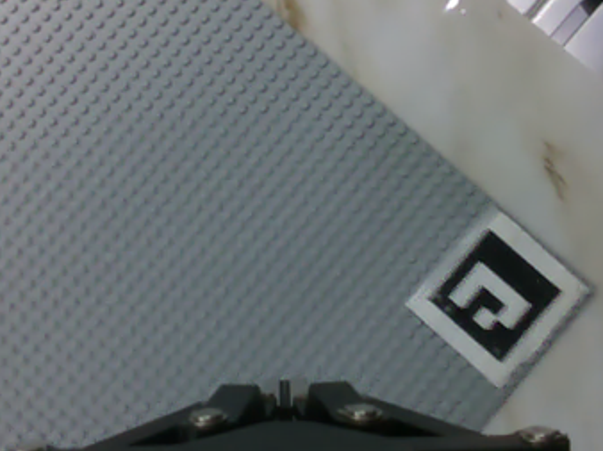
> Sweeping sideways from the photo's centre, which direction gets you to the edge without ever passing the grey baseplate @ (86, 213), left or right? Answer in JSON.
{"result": "right"}
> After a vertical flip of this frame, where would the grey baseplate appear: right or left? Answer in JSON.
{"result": "left"}
